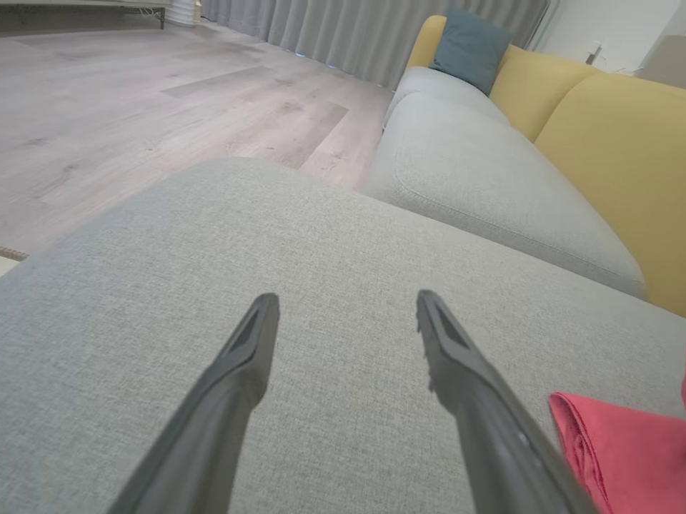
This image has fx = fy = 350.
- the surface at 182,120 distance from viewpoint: 139 centimetres
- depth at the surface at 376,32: 325 centimetres
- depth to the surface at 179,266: 26 centimetres
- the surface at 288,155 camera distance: 143 centimetres
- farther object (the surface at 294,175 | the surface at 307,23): The surface at 307,23
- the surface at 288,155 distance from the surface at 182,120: 43 centimetres
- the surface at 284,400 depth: 20 centimetres
